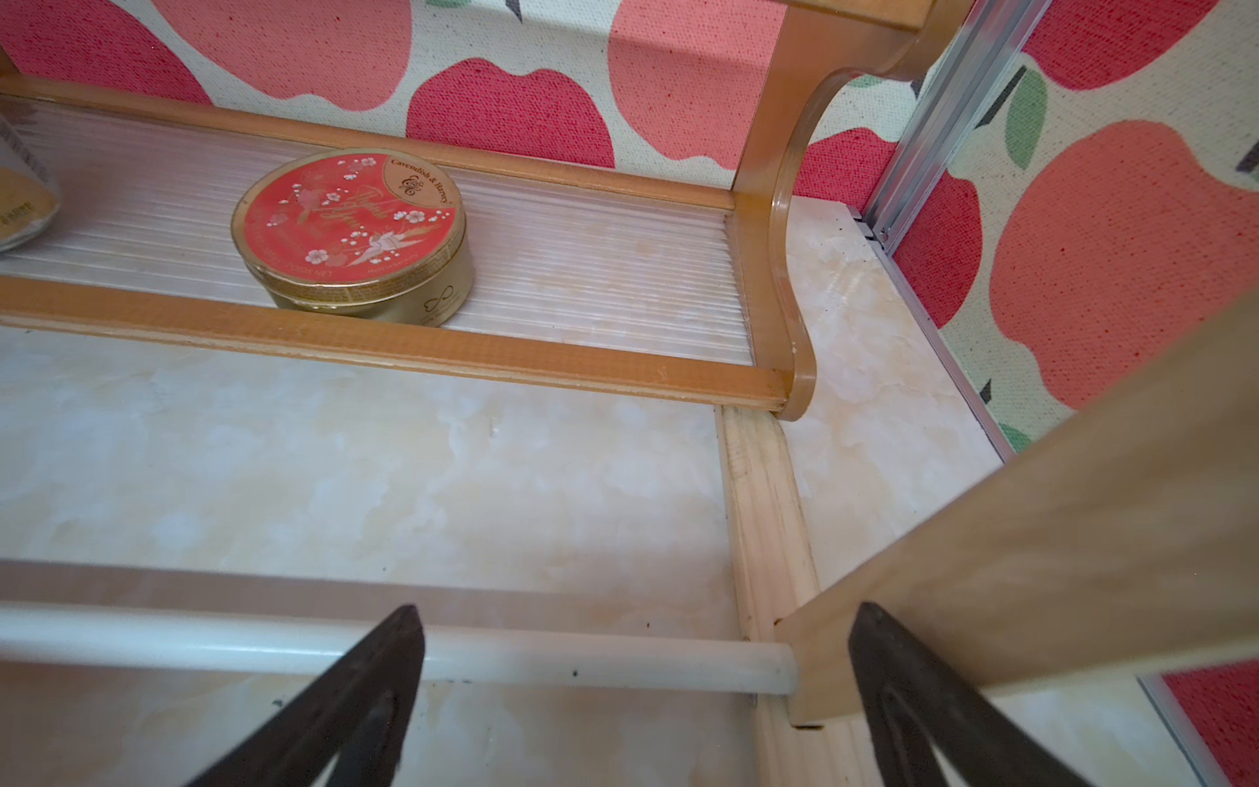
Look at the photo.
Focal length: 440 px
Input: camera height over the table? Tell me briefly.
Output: The camera is 177 millimetres above the table.
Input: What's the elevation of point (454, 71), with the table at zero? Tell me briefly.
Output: Relative to the table, the height of point (454, 71) is 35 millimetres.
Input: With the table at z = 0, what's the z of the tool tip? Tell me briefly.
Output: The tool tip's height over the table is 73 millimetres.
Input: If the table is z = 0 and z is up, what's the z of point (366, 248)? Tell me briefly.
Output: Point (366, 248) is 40 millimetres above the table.
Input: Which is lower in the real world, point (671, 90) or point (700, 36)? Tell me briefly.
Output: Of point (671, 90) and point (700, 36), point (671, 90) is lower.
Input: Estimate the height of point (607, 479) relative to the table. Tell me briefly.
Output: Measured up from the table, point (607, 479) is at 0 millimetres.
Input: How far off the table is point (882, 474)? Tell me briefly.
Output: Point (882, 474) is 0 millimetres above the table.
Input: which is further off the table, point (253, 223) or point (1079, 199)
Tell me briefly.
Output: Of point (253, 223) and point (1079, 199), point (1079, 199) is higher.
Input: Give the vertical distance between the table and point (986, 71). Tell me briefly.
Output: Measured up from the table, point (986, 71) is at 109 millimetres.
